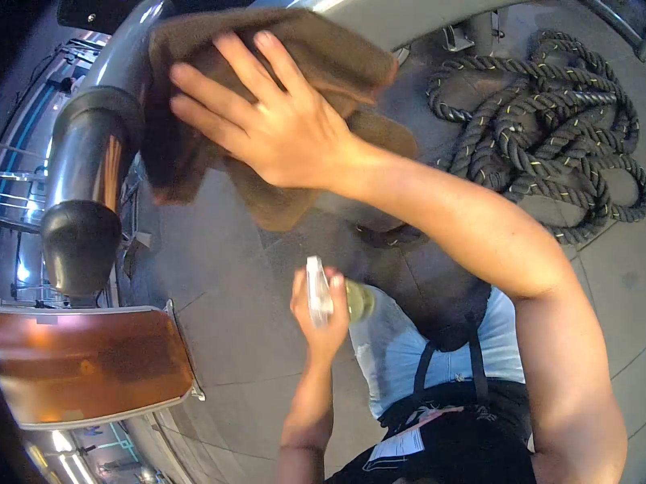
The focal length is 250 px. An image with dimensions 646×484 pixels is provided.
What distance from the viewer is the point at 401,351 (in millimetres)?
515

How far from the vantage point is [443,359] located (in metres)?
0.448

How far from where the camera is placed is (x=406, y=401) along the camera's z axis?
1.399 feet

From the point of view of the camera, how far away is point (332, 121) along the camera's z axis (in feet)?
0.640

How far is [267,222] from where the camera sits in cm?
30.4

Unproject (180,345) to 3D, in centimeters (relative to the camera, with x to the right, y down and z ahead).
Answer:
(-93.8, 65.4, 131.1)

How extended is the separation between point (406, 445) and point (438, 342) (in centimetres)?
43.4

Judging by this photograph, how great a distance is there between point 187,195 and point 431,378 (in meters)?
0.524

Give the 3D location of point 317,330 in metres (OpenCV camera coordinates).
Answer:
(-0.009, 0.117, 0.316)

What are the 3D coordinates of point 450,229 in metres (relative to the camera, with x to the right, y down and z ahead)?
(0.108, -0.011, 0.192)

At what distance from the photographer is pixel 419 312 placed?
659 mm

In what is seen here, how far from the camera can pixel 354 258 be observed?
2.609 ft

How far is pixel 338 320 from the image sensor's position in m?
0.314

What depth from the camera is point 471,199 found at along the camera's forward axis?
179mm

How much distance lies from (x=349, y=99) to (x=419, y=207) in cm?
11.0

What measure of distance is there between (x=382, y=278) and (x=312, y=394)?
474mm
